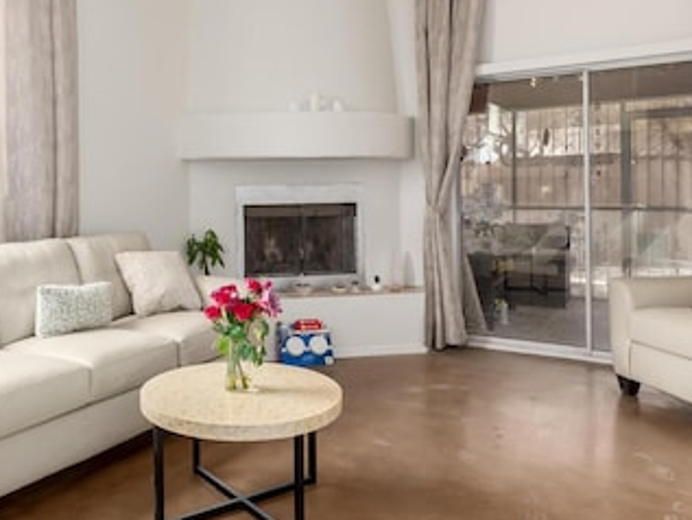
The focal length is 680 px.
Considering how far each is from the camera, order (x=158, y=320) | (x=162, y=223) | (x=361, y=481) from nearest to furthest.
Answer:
(x=361, y=481), (x=158, y=320), (x=162, y=223)

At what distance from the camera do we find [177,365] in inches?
123

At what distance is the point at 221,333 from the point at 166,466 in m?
0.82

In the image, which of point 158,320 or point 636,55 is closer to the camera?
point 158,320

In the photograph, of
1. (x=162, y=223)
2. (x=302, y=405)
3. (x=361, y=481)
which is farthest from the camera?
(x=162, y=223)

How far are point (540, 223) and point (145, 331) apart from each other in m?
3.07

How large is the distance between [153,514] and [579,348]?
3.41m

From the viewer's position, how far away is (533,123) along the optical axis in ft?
16.5

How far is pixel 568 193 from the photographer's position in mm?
4970

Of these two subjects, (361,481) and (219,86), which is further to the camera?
(219,86)

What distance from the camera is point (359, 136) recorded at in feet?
15.4

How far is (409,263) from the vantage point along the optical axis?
5333 millimetres

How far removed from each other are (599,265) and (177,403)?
3.51m

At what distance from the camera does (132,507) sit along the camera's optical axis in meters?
2.46

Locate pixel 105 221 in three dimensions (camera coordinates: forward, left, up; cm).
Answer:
(395, 147, 23)

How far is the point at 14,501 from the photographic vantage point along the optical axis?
2.43 meters

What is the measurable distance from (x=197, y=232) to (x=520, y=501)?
9.25 feet

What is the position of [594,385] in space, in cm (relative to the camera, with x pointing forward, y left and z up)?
(434, -137, -70)

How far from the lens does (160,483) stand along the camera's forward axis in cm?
228

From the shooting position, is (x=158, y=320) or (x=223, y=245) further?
(x=223, y=245)

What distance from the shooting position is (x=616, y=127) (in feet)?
15.7

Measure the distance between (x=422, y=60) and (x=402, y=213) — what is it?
114 cm

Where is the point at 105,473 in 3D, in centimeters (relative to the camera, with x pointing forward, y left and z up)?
(274, 99, -87)
